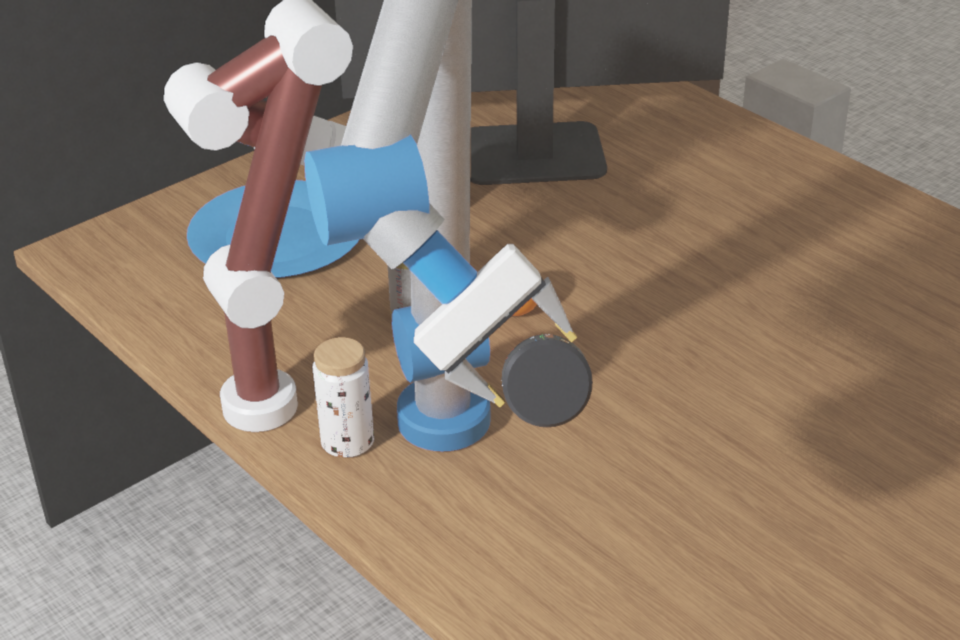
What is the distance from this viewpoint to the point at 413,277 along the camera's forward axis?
1725 mm

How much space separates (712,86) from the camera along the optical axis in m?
3.569

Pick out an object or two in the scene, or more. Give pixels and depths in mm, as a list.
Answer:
- can [547,380]: 1417 mm

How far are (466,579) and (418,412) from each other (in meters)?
0.255

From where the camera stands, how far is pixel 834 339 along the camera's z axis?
2.009 m

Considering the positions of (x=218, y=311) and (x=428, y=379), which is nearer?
(x=428, y=379)

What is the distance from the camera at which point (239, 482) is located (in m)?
2.760

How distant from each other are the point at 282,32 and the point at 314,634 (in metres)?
1.170

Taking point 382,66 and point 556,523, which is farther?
point 556,523

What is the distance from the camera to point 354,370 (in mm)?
1762

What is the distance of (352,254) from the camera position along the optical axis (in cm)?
219.0

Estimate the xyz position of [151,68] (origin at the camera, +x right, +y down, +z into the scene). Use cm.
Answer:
(-51.8, -39.6, 237.7)

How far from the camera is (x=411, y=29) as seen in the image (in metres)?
1.404

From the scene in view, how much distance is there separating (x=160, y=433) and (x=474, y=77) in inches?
36.34

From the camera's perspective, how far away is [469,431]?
1834 millimetres

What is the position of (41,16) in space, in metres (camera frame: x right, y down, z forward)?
(-0.642, -0.444, 2.208)

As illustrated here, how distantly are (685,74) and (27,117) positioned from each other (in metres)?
1.003

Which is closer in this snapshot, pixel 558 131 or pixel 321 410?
pixel 321 410
